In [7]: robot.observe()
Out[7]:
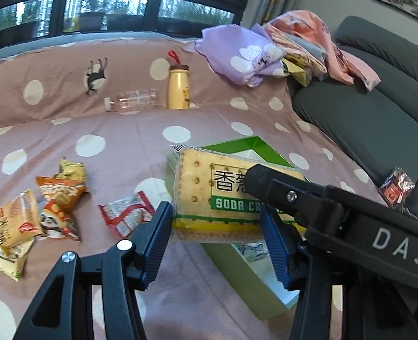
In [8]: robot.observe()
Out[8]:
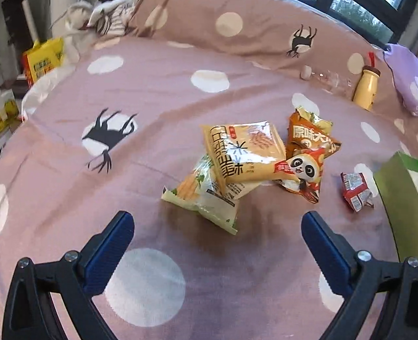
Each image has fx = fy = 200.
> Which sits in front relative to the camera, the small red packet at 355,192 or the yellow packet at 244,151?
The yellow packet.
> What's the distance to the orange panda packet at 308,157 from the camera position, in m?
Approx. 0.199 metres.
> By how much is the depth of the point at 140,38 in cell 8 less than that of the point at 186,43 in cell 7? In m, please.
0.187 metres.
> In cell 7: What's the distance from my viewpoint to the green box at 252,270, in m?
Approx. 0.188 metres.
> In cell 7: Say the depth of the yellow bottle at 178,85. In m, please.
Approx. 0.560 metres.
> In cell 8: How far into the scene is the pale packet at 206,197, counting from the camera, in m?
Approx. 0.177 metres.
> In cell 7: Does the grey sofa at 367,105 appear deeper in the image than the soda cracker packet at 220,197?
Yes.
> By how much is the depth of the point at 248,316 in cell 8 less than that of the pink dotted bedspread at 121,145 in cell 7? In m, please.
0.262 metres.
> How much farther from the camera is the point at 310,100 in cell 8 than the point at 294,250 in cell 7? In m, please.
0.302 metres.
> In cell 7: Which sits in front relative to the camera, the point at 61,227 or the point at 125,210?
The point at 61,227.
